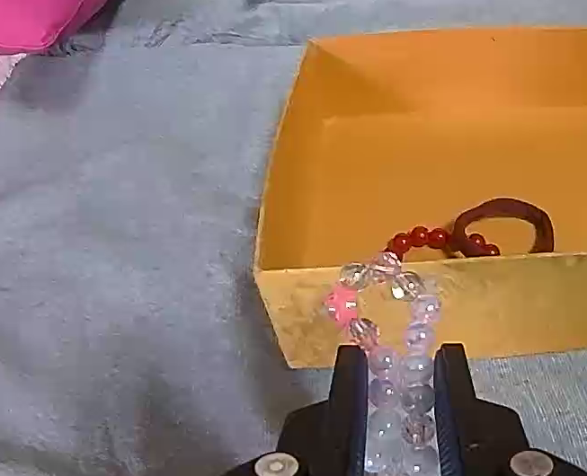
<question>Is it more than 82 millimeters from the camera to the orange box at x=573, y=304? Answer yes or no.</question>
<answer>yes</answer>
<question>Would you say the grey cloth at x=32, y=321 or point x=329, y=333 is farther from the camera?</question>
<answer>grey cloth at x=32, y=321</answer>
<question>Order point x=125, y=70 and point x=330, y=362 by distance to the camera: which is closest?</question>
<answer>point x=330, y=362</answer>
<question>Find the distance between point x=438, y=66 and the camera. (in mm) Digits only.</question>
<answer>334</answer>
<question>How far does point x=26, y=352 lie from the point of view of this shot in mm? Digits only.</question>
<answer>271</answer>
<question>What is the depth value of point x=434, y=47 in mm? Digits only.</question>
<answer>324</answer>
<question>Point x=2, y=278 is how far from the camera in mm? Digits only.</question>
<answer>319</answer>
